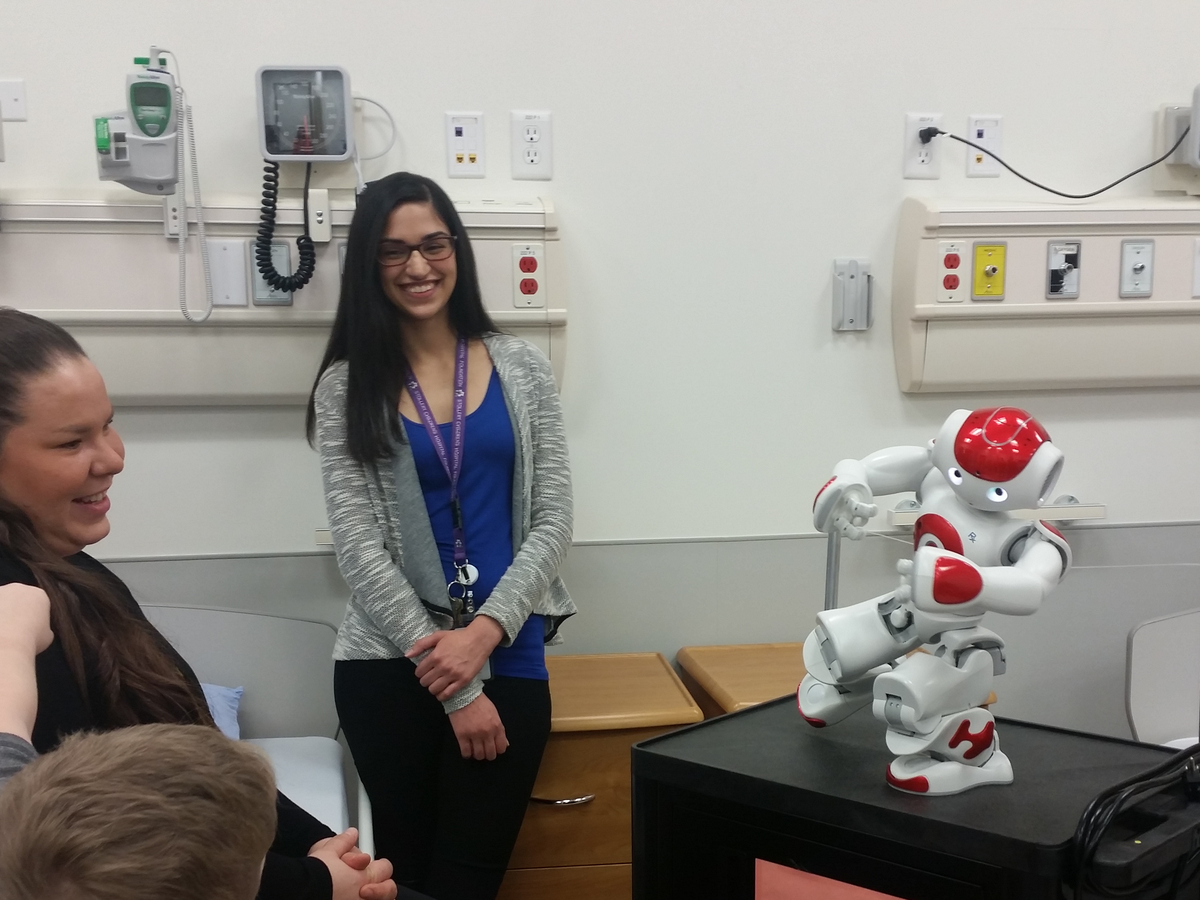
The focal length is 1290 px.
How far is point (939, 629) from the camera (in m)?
1.25
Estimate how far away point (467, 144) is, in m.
2.34
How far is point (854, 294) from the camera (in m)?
2.51
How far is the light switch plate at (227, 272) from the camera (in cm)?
226.4
